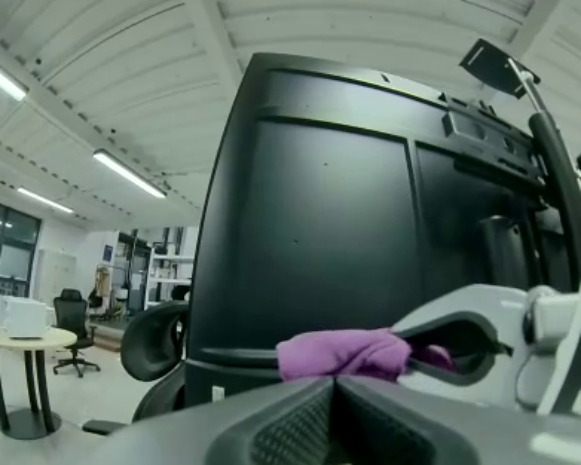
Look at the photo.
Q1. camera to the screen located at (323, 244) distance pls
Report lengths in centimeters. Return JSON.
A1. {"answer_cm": 26.7}

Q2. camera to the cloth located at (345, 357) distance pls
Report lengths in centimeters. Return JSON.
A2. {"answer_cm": 14.2}

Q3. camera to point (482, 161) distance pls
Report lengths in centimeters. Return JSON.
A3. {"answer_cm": 22.3}

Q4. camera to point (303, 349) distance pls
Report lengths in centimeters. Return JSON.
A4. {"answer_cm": 14.8}

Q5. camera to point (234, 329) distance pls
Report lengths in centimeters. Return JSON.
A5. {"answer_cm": 23.5}

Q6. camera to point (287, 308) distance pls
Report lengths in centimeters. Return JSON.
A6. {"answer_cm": 24.1}

